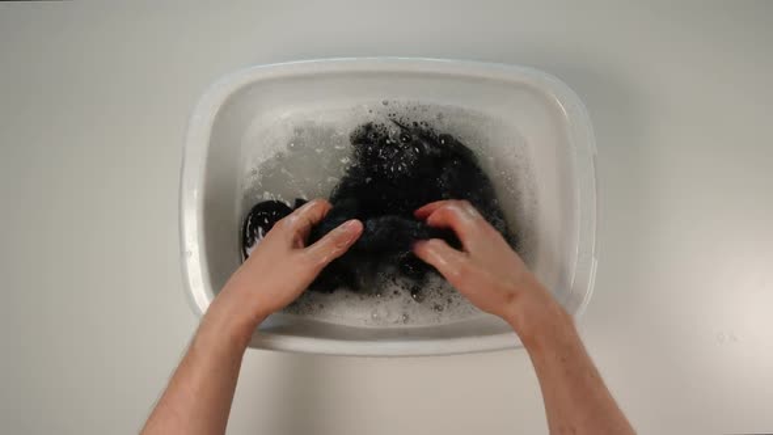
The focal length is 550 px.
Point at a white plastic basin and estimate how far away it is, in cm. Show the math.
Location: (368, 85)
Edges: (184, 184), (592, 184)
Span in pixels = 592 − 184 = 408 px
Physical span ≈ 41.0 cm
Depth = focal length × physical span ÷ span in pixels = 550 × 41.0 ÷ 408 = 55.3 cm
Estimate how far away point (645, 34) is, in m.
0.646
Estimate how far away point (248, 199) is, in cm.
60.4
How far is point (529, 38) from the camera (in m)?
0.645
